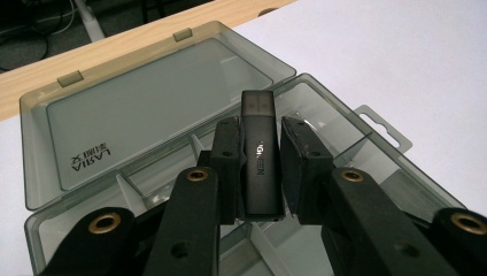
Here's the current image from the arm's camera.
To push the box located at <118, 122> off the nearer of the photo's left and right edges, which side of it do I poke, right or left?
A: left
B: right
B: right

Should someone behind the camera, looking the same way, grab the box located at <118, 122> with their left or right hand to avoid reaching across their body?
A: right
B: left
B: left

